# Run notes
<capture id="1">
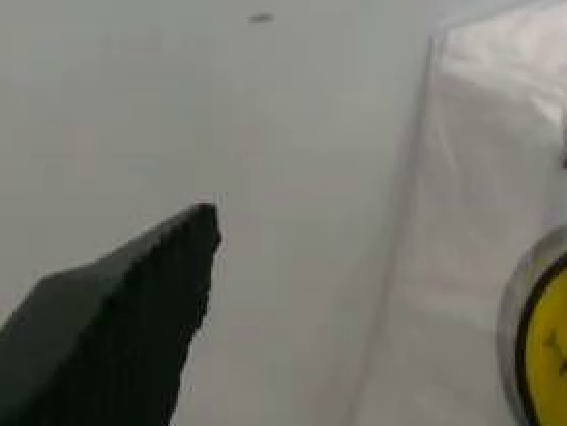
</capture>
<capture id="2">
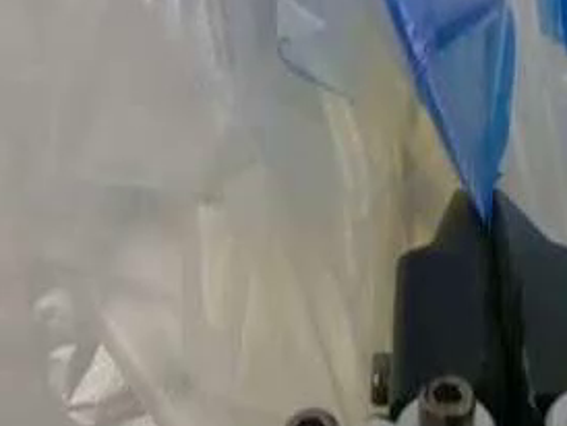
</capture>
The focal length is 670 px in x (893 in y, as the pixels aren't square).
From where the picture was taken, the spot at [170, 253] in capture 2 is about 221 millimetres away.
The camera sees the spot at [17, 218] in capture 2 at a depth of 227 millimetres.
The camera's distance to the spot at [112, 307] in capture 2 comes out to 225 millimetres.
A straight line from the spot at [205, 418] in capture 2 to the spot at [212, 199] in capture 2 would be 55 millimetres long.
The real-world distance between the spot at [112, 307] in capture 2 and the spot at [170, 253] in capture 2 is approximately 22 millimetres.
